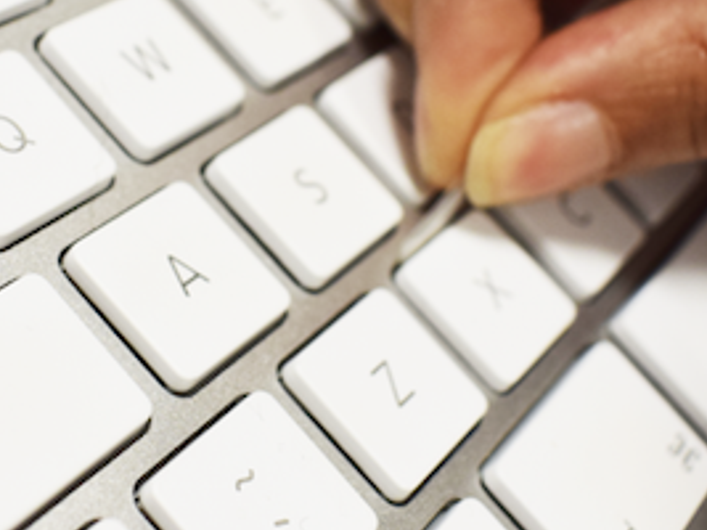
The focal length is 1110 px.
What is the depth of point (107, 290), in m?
0.088
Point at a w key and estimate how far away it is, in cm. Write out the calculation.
Pixel: (144, 72)
Endpoints: (62, 25), (221, 117)
Size in the image = √((221 - 62)² + (117 - 25)²) = 184 px
Actual size ≈ 1.7 cm
Distance from the camera = focal length × actual size / size in the image = 1110 × 1.7 / 184 = 10.3 cm
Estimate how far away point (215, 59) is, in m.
0.105
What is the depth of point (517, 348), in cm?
10.3
